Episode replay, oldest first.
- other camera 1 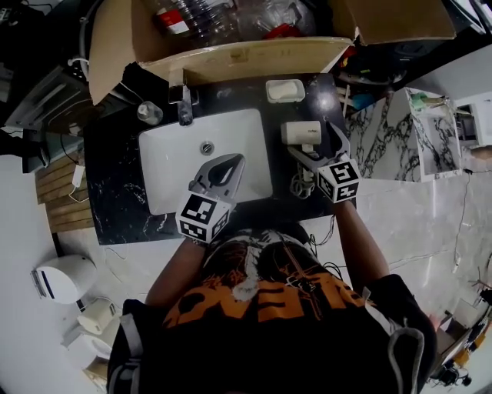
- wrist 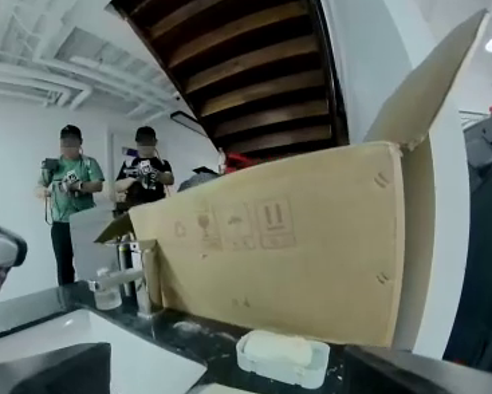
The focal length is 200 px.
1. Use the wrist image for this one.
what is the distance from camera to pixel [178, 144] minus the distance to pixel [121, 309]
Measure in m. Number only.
3.01
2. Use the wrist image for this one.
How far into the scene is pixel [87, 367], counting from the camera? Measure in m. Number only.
0.04
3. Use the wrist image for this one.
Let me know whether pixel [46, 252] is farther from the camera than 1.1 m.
yes
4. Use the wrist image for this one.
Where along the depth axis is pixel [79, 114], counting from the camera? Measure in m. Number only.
2.10
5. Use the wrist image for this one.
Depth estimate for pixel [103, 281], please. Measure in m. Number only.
0.29
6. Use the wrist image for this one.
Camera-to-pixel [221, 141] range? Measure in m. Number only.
2.43
